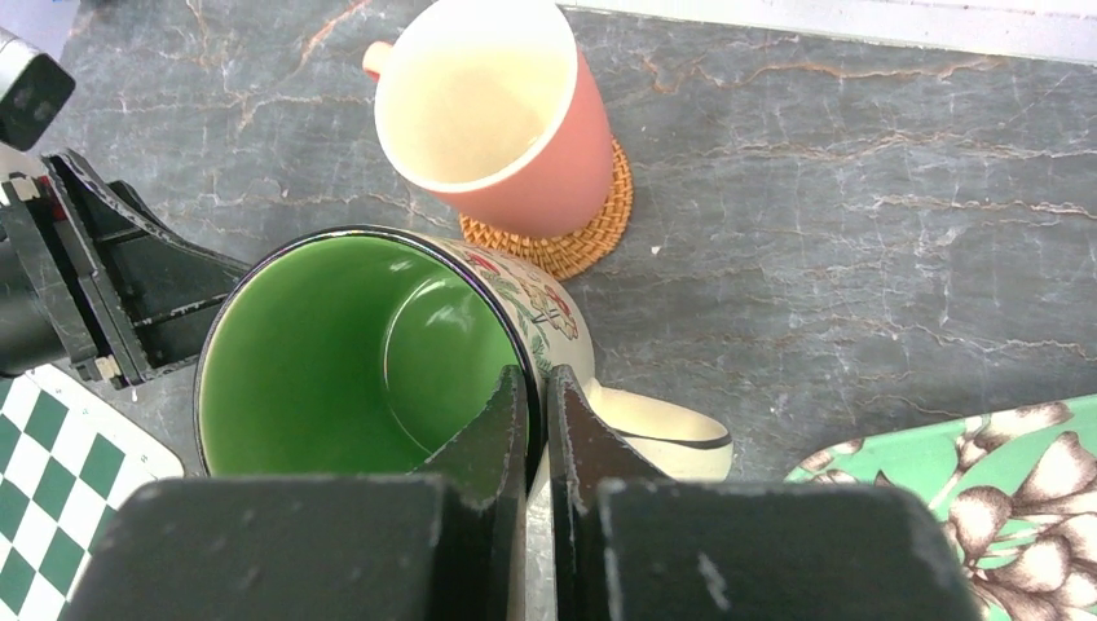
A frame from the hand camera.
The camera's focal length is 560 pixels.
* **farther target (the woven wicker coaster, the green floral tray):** the woven wicker coaster
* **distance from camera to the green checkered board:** 410 mm
